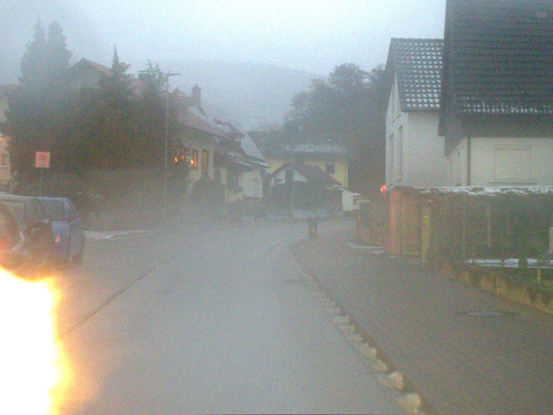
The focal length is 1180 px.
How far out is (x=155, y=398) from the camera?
8.47 meters

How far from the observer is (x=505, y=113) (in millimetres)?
37594

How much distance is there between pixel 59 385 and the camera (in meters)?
9.23

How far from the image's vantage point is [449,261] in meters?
21.0

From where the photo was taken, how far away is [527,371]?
9.27 metres

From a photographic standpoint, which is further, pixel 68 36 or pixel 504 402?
pixel 68 36

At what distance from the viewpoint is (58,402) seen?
8.39 metres

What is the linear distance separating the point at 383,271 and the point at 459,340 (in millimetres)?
10156

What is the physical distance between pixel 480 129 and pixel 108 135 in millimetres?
19627

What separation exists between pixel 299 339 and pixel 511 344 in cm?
249

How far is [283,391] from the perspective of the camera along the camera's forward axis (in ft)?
29.1

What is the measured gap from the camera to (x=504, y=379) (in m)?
8.92

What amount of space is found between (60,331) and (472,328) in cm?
439

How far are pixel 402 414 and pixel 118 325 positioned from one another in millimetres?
5795

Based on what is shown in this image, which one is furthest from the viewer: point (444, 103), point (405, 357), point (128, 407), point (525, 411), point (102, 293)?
point (444, 103)

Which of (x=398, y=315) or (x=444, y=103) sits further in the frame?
(x=444, y=103)

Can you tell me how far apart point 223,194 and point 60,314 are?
2443 inches

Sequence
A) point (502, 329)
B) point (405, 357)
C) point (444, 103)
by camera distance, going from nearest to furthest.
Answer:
1. point (405, 357)
2. point (502, 329)
3. point (444, 103)

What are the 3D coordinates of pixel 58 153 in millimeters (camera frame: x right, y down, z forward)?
(-8252, -2026, 44857)

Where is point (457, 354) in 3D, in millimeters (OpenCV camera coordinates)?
(1603, 1293, 10503)

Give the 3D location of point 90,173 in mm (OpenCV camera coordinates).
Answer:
(-8140, -1475, 51892)

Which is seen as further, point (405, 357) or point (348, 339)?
point (348, 339)

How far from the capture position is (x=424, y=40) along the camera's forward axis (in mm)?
51446
